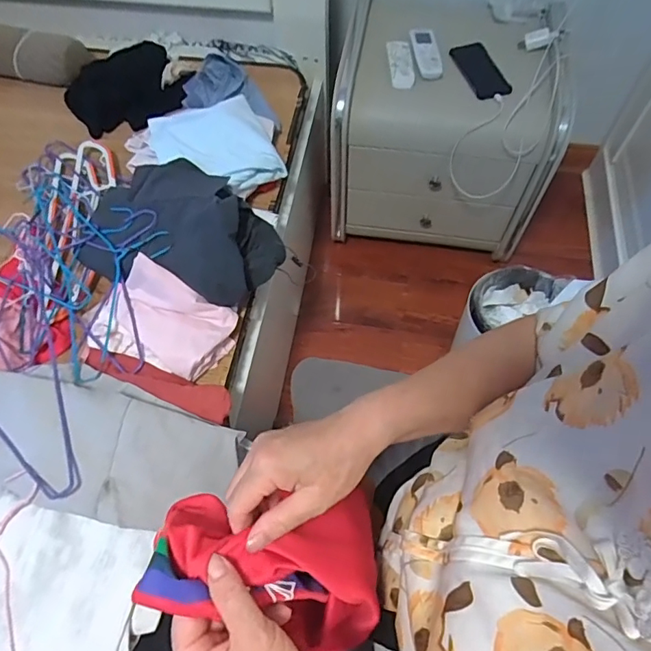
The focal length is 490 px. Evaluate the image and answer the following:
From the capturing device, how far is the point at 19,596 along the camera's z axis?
1.862ft

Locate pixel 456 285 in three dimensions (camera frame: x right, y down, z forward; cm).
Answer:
(35.1, -10.8, 132.7)

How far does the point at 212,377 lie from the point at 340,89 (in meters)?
0.677

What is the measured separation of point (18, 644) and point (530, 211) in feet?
4.145

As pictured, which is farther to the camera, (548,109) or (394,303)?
(394,303)

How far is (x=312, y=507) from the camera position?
35.0 cm

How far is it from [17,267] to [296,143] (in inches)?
24.04

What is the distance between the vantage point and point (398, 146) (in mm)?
1095

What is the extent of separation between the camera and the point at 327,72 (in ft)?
4.168

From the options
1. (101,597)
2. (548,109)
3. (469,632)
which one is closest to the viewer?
(469,632)

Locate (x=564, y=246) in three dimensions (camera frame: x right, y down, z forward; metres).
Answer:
(0.664, -0.219, 1.369)

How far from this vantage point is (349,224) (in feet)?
4.342

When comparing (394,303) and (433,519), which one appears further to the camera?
(394,303)

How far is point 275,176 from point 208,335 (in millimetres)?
344

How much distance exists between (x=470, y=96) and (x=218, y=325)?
713mm

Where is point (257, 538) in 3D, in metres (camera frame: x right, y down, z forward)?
(-0.048, 0.151, 0.350)

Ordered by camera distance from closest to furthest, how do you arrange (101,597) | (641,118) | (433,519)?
(433,519), (101,597), (641,118)

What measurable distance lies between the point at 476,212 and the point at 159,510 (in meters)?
0.980

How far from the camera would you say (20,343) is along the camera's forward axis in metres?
0.783

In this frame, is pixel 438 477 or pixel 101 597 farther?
pixel 101 597

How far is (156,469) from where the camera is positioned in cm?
59.4

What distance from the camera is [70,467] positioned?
0.592 meters

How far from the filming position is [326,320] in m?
1.263
